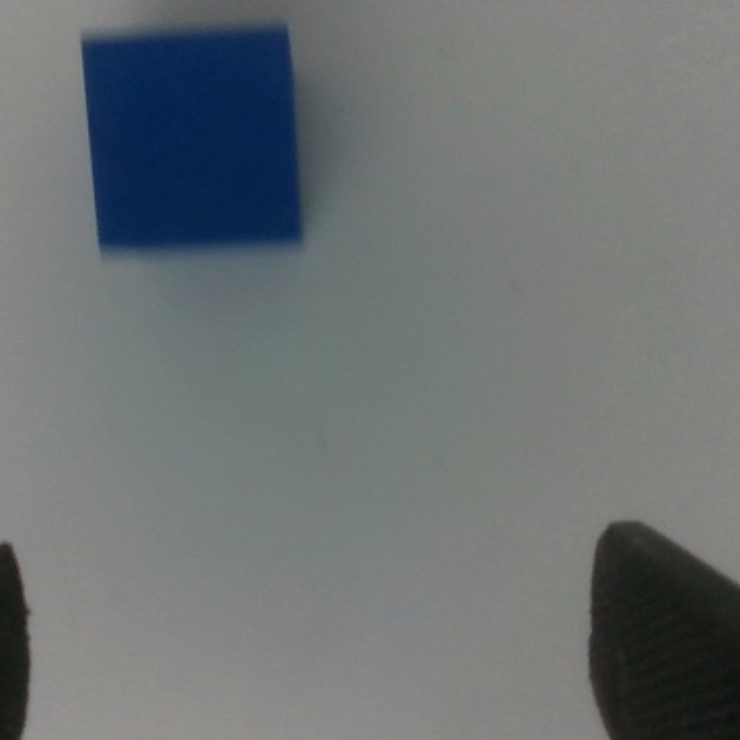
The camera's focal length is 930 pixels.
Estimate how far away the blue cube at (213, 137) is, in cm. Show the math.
Real span ≈ 4.8 cm
Endpoints: (92, 145), (295, 133)
Span in the image = √((295 − 92)² + (145 − 133)²) = 203 px
Depth = focal length × real span ÷ span in the image = 930 × 4.8 ÷ 203 = 22.0 cm
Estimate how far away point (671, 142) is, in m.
0.258
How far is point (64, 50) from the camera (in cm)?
26.0
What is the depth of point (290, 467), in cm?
26.9
